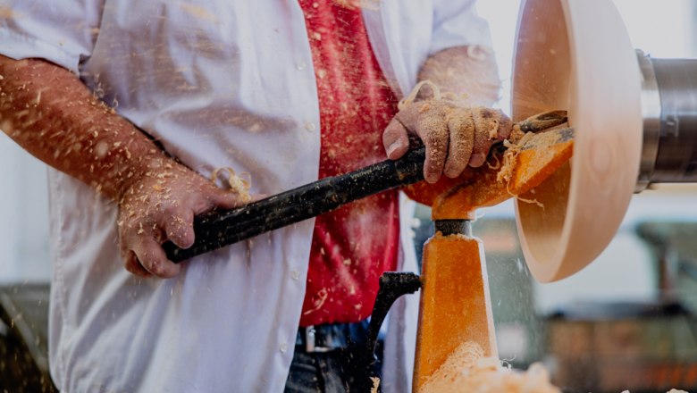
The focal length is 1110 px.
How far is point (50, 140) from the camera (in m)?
1.391
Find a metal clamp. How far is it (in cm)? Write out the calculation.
Location: (649, 121)
Edge pixels: (643, 189), (649, 57)
Size in pixels = sqrt((649 - 643)**2 + (189 - 57)**2) = 132 px
True size ~ 13.4 cm
Distance = focal length * true size / size in pixels = 1110 * 13.4 / 132 = 112.7 cm
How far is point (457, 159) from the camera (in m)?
1.251
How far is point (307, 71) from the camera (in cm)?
144.0
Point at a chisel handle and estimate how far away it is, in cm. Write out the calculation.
Location: (298, 204)
Edge pixels: (164, 250), (424, 159)
Size in pixels = sqrt((424 - 164)**2 + (250 - 159)**2) = 275 px
True size ~ 32.3 cm
Distance = focal length * true size / size in pixels = 1110 * 32.3 / 275 = 130.4 cm
